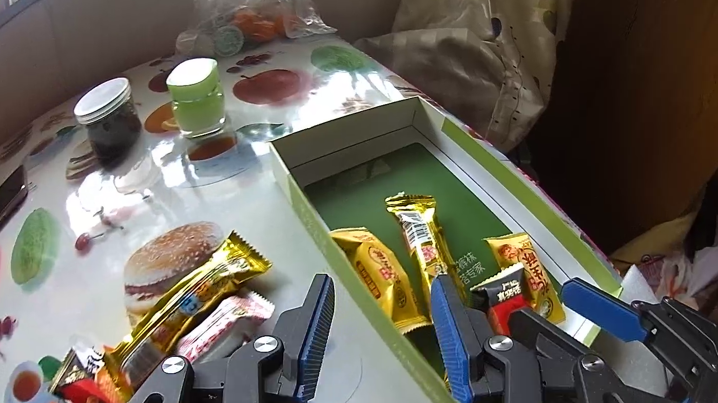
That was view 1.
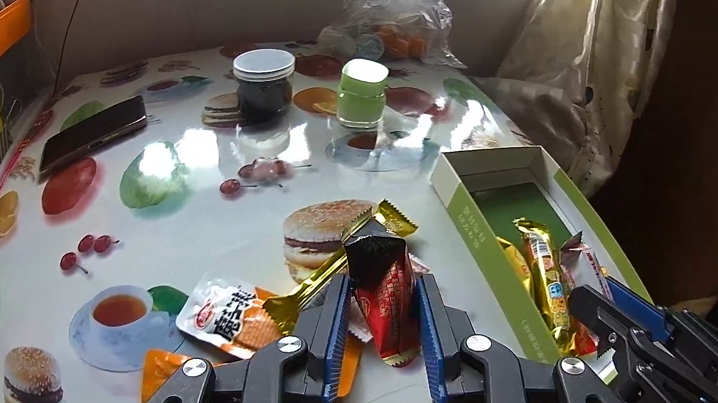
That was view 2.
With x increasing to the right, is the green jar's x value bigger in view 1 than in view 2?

no

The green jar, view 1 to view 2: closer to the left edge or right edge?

right edge

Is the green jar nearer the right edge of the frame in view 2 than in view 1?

yes

